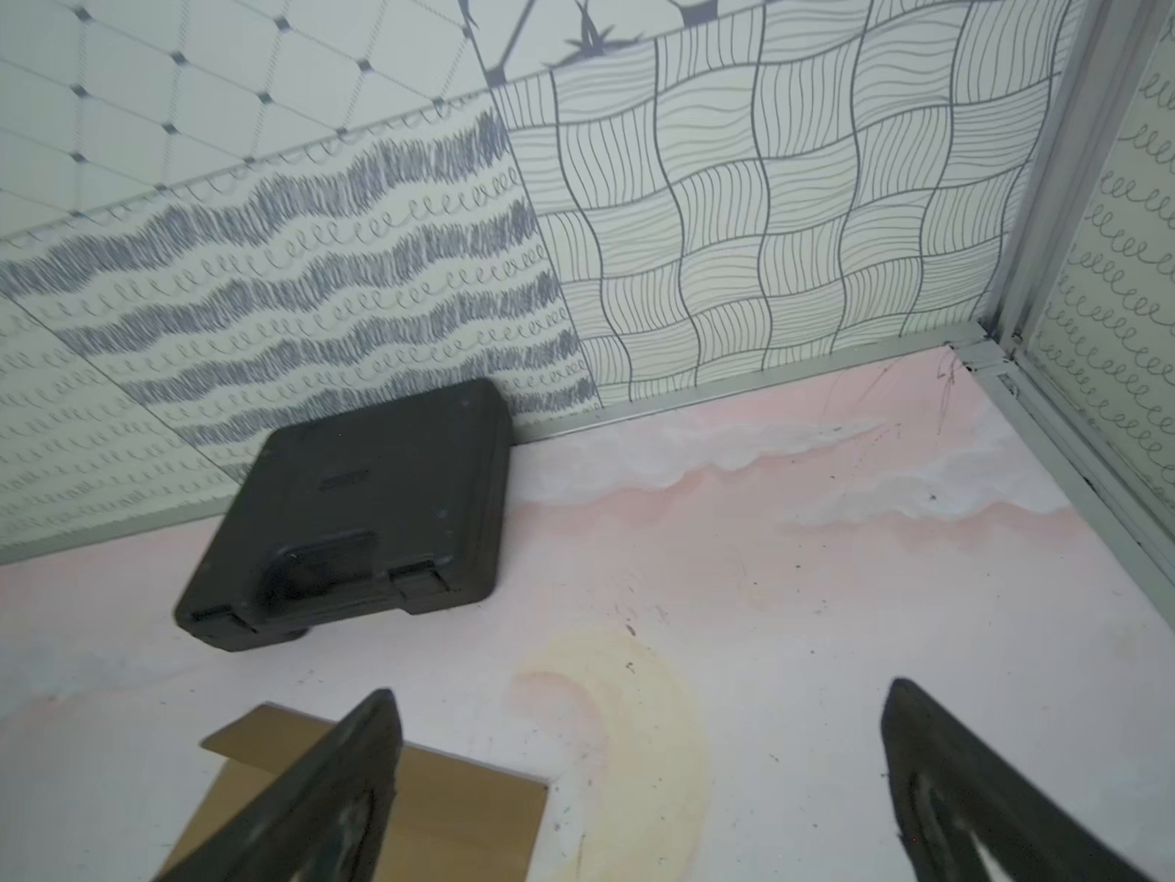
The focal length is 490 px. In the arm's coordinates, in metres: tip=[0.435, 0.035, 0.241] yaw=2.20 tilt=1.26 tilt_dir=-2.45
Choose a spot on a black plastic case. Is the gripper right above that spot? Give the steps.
Black plastic case: pixel (365, 516)
Going straight down, the gripper lands at: (726, 871)
Gap right in the image ≈ -0.246 m
Gap up in the image ≈ 0.193 m
Image right, in the arm's axes = (cos(yaw), sin(yaw)) = (cos(2.20), sin(2.20)) = (-0.589, 0.808)
Image up, in the arm's axes = (-sin(yaw), cos(yaw)) = (-0.808, -0.589)
Move = gap right · image right + gap up · image up = -0.246 · (-0.589, 0.808) + 0.193 · (-0.808, -0.589) = (-0.011, -0.312) m
Goal = tip + move = (0.435, 0.035) + (-0.011, -0.312) = (0.424, -0.277) m
Length of the move = √((-0.011)² + (-0.312)²) = 0.312 m
Lined up (within 0.02 m)? 0.312 ≥ 0.02, so no
